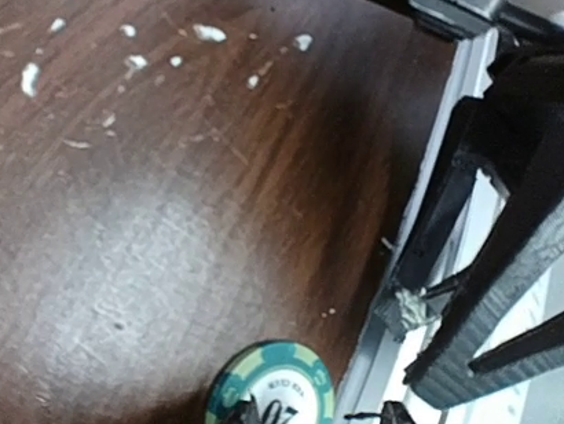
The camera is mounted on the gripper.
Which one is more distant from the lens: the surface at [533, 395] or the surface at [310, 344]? the surface at [533, 395]
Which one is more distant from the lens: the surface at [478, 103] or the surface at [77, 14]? the surface at [478, 103]
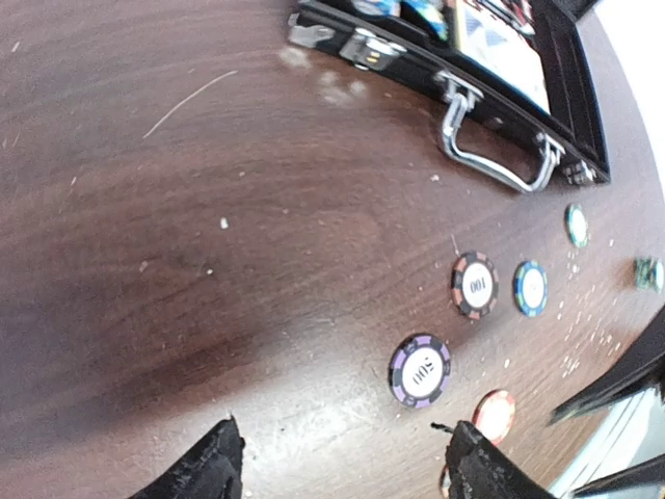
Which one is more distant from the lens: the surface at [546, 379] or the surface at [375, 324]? the surface at [546, 379]
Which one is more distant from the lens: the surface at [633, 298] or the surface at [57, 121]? the surface at [633, 298]
